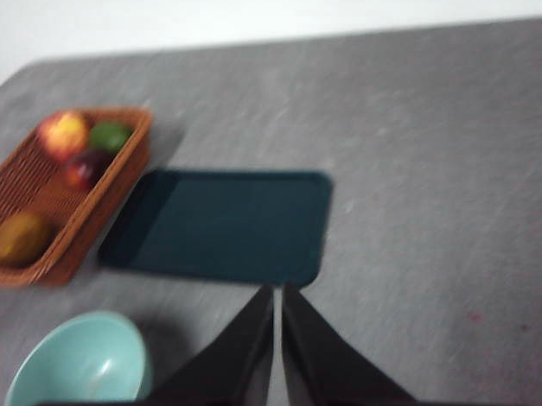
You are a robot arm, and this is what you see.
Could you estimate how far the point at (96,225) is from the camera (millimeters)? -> Maybe 486 millimeters.
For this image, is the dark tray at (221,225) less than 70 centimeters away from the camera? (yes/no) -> Yes.
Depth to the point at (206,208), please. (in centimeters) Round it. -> Somewhere near 49 centimeters.
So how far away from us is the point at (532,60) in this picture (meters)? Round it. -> Roughly 0.54 meters.
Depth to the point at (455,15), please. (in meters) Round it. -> Depth: 0.63 meters.
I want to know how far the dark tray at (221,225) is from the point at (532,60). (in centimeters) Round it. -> Looks like 48 centimeters.
